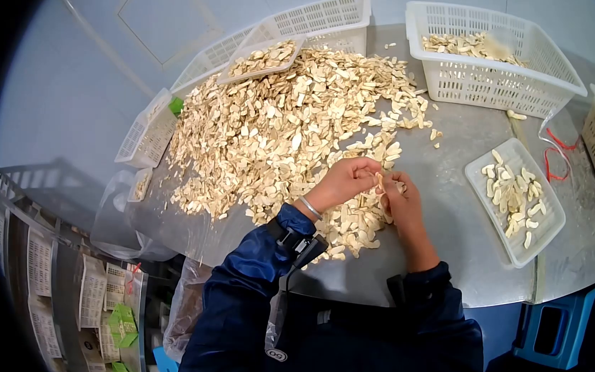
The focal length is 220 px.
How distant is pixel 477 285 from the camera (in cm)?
29.6

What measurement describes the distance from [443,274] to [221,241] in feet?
1.912

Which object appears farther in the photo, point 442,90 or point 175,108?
point 175,108

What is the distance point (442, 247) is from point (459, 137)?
11.35 inches

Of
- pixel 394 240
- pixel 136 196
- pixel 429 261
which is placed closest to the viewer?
pixel 429 261

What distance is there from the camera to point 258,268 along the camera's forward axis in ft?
1.124

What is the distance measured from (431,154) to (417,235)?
0.810ft

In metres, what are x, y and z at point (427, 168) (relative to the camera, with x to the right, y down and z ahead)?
(0.301, -0.041, 0.444)

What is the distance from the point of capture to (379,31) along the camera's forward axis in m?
0.787

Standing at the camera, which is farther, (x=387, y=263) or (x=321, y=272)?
(x=321, y=272)

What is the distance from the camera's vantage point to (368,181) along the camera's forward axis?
36.4 cm

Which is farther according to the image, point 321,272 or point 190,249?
point 190,249

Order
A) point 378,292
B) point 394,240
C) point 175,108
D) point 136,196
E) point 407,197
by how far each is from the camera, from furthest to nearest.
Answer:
1. point 175,108
2. point 136,196
3. point 394,240
4. point 378,292
5. point 407,197

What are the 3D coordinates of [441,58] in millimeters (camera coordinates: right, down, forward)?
(306, -284, 340)

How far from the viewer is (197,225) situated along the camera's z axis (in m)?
0.710

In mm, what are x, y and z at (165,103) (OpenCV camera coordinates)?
(-718, -431, 953)

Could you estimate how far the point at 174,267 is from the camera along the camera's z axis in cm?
172.9

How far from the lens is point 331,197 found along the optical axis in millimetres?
348

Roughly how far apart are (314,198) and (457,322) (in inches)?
13.44

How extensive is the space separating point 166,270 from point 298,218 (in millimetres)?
2190

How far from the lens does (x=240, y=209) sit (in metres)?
0.636

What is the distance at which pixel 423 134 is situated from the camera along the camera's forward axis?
0.482 m

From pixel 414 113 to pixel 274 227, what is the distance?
47.0 cm
